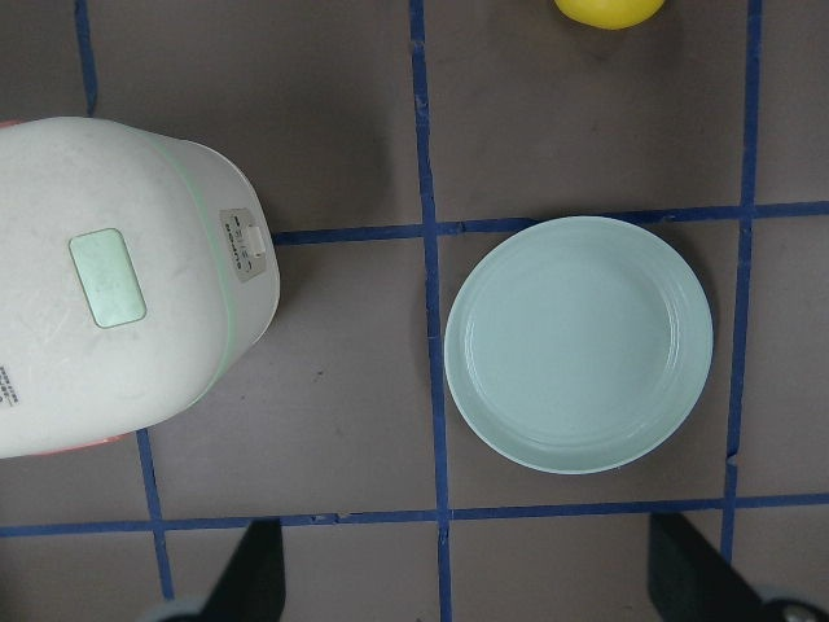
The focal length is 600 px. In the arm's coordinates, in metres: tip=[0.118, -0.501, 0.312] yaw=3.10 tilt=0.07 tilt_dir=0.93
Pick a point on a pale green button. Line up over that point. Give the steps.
Pale green button: at (101, 259)
Spot straight below the gripper: (449, 330)
Offset right in the picture ~ -0.166 m
Offset up in the picture ~ 0.065 m
Picture right, in the arm's axes = (cos(yaw), sin(yaw)) = (cos(3.10), sin(3.10)) = (-0.999, 0.042)
Picture up, in the arm's axes = (-sin(yaw), cos(yaw)) = (-0.042, -0.999)
Move = offset right * picture right + offset up * picture up = -0.166 * (-0.999, 0.042) + 0.065 * (-0.042, -0.999) = (0.163, -0.072) m
Target = tip + move = (0.118, -0.501) + (0.163, -0.072) = (0.281, -0.573) m
Length of the move = sqrt(0.163**2 + (-0.072)**2) = 0.178 m
Already lined up (within 0.02 m)? 0.178 >= 0.02, so no
